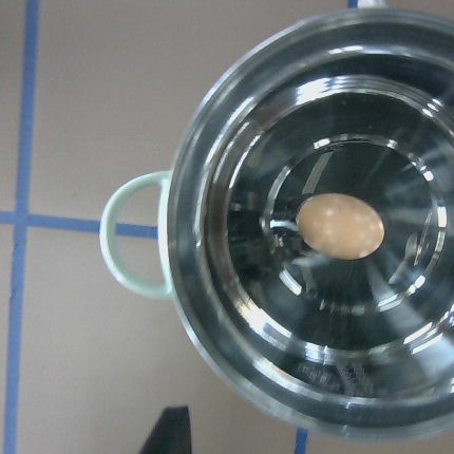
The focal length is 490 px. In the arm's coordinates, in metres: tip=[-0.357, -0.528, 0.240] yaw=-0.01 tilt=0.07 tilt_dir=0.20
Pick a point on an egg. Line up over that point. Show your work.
Egg: at (339, 225)
Going straight down, the gripper lands at: (298, 296)
Error right in the picture ≈ 0.025 m
Error up in the picture ≈ 0.054 m
Picture right, in the arm's axes = (cos(yaw), sin(yaw)) = (cos(-0.01), sin(-0.01)) = (1.000, -0.010)
Picture up, in the arm's axes = (-sin(yaw), cos(yaw)) = (0.010, 1.000)
Move = error right * picture right + error up * picture up = 0.025 * (1.000, -0.010) + 0.054 * (0.010, 1.000) = (0.026, 0.054) m
Goal = tip + move = (-0.357, -0.528) + (0.026, 0.054) = (-0.331, -0.474) m
Length of the move = sqrt(0.026^2 + 0.054^2) = 0.060 m
Lined up before the move (within 0.02 m)? 0.060 >= 0.02, so no
